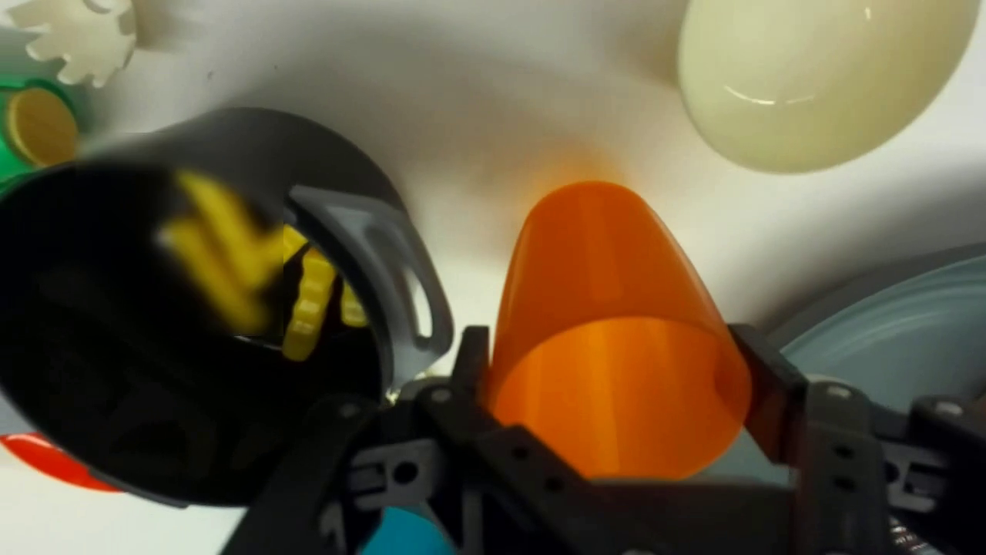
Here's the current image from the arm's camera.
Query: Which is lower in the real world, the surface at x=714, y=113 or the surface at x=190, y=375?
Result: the surface at x=714, y=113
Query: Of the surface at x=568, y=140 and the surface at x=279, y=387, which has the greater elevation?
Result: the surface at x=279, y=387
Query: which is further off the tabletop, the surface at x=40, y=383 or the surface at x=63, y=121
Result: the surface at x=40, y=383
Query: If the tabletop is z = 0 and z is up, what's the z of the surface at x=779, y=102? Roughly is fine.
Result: 2 centimeters
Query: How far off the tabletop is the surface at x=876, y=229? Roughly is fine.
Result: 0 centimeters
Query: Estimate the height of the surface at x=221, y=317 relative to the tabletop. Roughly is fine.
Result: 2 centimeters
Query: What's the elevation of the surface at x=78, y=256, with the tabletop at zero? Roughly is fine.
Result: 4 centimeters
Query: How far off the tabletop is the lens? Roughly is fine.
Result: 21 centimeters
